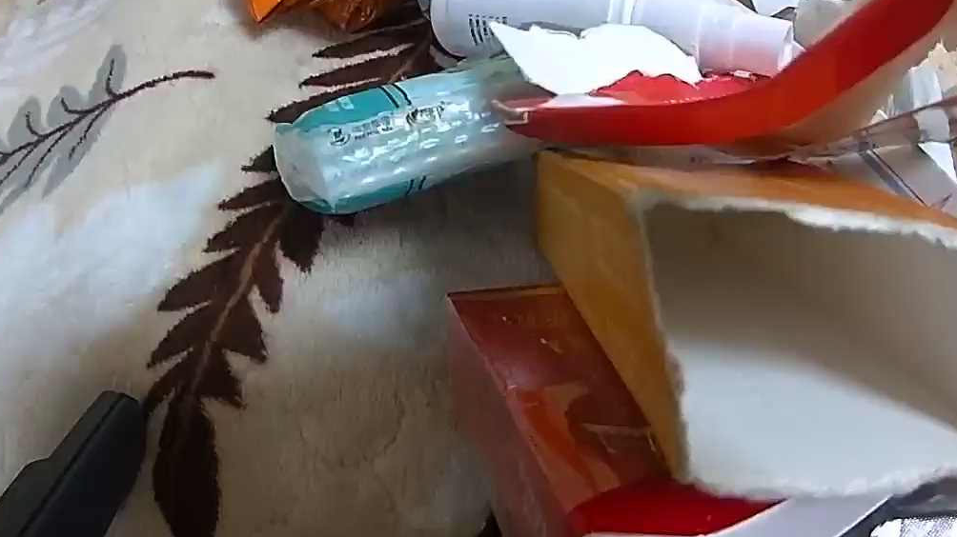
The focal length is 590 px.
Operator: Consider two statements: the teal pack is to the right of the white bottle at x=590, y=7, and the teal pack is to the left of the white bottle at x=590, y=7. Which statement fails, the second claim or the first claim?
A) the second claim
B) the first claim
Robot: B
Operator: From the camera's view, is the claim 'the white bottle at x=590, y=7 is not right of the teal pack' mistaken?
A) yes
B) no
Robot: A
